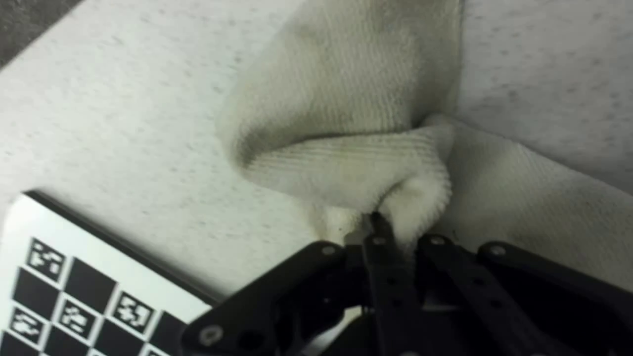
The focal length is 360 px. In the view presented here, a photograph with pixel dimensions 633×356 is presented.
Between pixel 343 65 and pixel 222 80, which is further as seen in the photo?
pixel 222 80

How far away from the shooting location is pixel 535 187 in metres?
0.148

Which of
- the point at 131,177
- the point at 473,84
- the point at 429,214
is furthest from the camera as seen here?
the point at 131,177

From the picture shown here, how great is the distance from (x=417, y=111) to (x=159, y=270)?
0.168m

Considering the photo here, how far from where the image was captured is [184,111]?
6.92 inches

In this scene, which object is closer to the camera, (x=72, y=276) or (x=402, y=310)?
(x=402, y=310)

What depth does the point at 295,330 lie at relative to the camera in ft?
0.343

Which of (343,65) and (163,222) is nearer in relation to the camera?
(343,65)

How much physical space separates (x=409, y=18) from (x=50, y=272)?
0.244m

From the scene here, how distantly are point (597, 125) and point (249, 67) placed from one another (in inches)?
5.95

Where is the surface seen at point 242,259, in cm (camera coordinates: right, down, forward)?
(-4.2, 4.5, 20.3)

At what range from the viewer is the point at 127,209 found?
20.2 cm

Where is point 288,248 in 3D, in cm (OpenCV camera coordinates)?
(-1.6, 3.8, 19.6)

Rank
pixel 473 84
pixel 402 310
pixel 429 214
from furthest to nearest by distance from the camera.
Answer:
pixel 473 84, pixel 429 214, pixel 402 310

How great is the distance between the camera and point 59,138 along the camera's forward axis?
0.191m

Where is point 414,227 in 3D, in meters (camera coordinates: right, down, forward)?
(0.036, 0.018, 0.134)

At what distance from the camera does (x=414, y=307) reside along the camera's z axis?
8.8 centimetres

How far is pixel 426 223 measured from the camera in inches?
5.23

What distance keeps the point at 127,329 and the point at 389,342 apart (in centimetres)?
21.1

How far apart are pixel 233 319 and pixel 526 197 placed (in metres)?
0.124

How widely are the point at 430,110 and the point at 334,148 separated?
0.145 feet

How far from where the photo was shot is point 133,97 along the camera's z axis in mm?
177

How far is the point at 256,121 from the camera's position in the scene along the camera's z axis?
0.470ft
